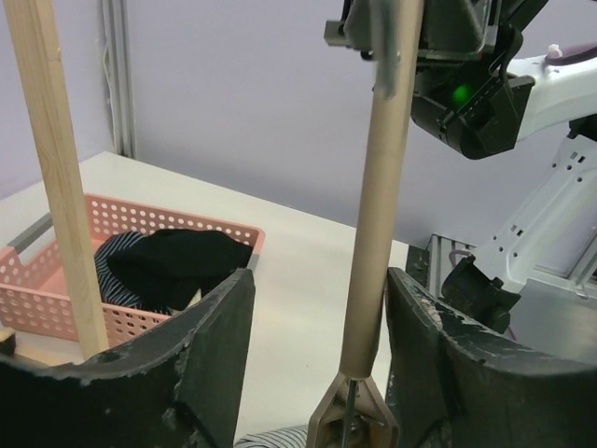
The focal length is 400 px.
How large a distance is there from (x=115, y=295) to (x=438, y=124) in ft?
1.433

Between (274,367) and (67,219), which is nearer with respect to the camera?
(67,219)

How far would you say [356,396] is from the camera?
12.5 cm

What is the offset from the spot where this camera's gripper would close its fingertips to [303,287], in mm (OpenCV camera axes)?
(1, 83, 502)

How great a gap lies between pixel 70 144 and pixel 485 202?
2.338ft

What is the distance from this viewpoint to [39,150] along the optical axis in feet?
0.985

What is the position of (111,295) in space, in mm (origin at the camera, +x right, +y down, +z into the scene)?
(-236, 91, 525)

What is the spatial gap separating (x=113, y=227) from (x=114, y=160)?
1.010ft

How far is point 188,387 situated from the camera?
83 mm

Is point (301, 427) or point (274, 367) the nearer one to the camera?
point (301, 427)

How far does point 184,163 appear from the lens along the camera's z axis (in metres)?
0.954

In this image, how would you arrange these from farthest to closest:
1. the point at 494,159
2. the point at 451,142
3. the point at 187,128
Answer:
the point at 187,128 → the point at 494,159 → the point at 451,142

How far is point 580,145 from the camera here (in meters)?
0.425

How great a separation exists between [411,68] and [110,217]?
616 millimetres

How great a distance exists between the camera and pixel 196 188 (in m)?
0.853

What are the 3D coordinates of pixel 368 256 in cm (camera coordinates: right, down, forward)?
(2.2, 1.0, 12.2)

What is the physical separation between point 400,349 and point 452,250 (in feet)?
2.433

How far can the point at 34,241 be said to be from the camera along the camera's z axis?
0.542 m

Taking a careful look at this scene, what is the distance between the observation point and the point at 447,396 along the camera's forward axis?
70 millimetres

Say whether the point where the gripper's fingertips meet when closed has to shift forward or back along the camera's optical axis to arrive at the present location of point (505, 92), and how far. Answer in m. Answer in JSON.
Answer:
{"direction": "forward", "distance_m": 0.126}

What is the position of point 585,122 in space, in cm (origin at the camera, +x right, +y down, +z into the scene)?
(31.8, -11.2, 42.3)

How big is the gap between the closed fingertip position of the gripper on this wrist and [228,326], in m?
0.046

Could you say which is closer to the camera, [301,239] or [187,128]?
[301,239]

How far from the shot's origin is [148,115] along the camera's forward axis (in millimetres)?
919

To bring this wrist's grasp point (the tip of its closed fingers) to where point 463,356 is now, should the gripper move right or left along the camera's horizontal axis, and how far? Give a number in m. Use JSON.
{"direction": "right", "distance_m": 0.022}

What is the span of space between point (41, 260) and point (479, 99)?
56.6cm

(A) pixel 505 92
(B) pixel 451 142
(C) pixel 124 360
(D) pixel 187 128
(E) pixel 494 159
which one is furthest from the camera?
(D) pixel 187 128
